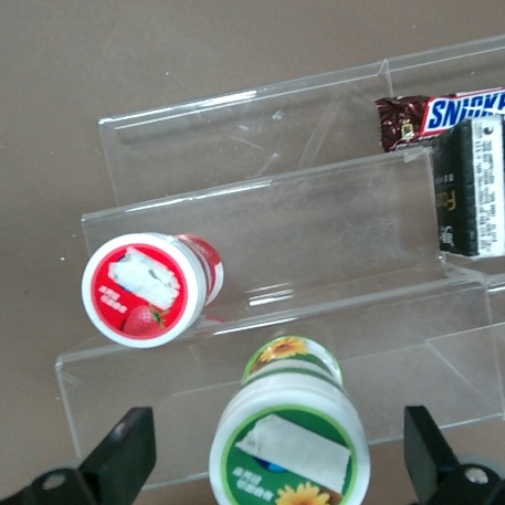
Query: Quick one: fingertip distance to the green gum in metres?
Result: About 0.018 m
